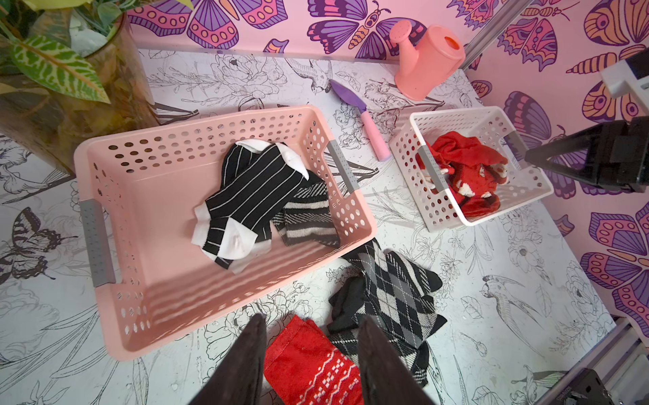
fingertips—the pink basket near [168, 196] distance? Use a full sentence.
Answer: Measured from the fingertips, the pink basket near [168, 196] is 30.2 centimeters away.
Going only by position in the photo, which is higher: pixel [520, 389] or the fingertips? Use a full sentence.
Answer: In the photo, the fingertips appear higher than pixel [520, 389].
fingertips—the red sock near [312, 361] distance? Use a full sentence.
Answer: Measured from the fingertips, the red sock near [312, 361] is 22.0 centimeters away.
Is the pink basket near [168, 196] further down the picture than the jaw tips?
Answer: No.
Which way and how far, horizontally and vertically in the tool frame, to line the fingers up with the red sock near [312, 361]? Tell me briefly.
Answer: It's 0.1 centimeters left and 19.7 centimeters down.
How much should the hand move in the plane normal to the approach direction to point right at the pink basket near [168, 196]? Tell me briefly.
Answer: Go 20.0 centimeters left and 5.2 centimeters down.
